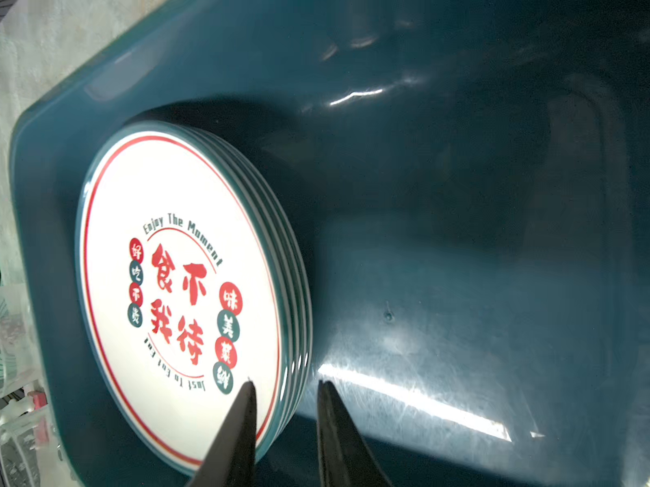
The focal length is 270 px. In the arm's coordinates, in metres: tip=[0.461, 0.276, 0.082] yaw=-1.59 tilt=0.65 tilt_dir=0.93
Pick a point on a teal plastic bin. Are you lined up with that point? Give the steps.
Teal plastic bin: pixel (433, 211)
Where the gripper would land if lowered vertically: (346, 324)
Gap right in the picture ≈ 0.040 m
Gap up in the picture ≈ 0.058 m
Picture right, in the arm's axes = (cos(yaw), sin(yaw)) = (cos(-1.59), sin(-1.59)) = (-0.019, -1.000)
Picture up, in the arm's axes = (-sin(yaw), cos(yaw)) = (1.000, -0.019)
Move = gap right × picture right + gap up × picture up = 0.040 × (-0.019, -1.000) + 0.058 × (1.000, -0.019) = (0.057, -0.041) m
Target = tip + move = (0.461, 0.276) + (0.057, -0.041) = (0.518, 0.235) m
Length of the move = √(0.057² + (-0.041)²) = 0.070 m
Lined up (within 0.02 m)? 0.070 ≥ 0.02, so no
